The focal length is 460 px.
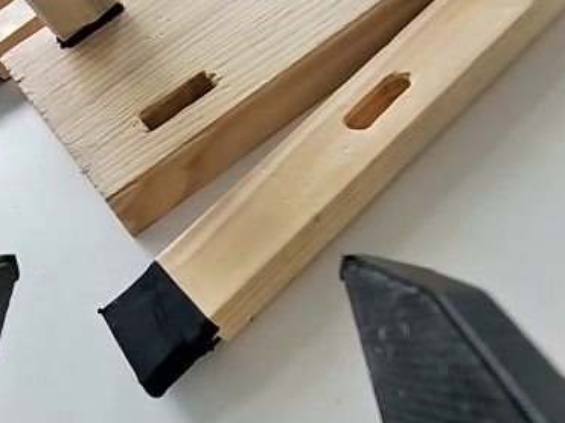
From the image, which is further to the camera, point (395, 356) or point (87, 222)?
point (87, 222)

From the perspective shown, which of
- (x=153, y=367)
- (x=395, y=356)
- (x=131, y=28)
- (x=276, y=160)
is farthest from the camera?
(x=131, y=28)

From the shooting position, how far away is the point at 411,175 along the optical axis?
7.13 inches

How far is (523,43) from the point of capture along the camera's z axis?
201 mm

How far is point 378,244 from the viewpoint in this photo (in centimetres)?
16.8

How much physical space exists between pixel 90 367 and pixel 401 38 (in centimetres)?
16.9

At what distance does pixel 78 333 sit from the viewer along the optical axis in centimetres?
16.3

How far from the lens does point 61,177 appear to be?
8.17 inches

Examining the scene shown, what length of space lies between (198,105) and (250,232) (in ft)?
0.20

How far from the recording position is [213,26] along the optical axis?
8.27 inches

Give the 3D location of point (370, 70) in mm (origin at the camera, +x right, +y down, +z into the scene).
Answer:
(32, -52, 186)

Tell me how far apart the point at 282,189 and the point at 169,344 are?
0.07 meters

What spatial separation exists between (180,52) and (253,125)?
2.01 inches

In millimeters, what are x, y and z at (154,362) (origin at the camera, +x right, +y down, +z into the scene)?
(-39, 47, 136)

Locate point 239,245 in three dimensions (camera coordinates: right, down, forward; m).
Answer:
(-0.014, 0.011, 0.153)

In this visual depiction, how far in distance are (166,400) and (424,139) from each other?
0.13 m

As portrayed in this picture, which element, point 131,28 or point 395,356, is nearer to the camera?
point 395,356

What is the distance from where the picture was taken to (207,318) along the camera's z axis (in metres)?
0.14

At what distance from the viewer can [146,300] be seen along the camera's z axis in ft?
0.49

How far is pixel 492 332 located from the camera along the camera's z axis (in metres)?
0.07

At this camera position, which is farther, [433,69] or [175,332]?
[433,69]

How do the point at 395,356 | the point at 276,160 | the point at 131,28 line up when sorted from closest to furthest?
the point at 395,356 → the point at 276,160 → the point at 131,28

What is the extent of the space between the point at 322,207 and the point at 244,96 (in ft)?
0.19
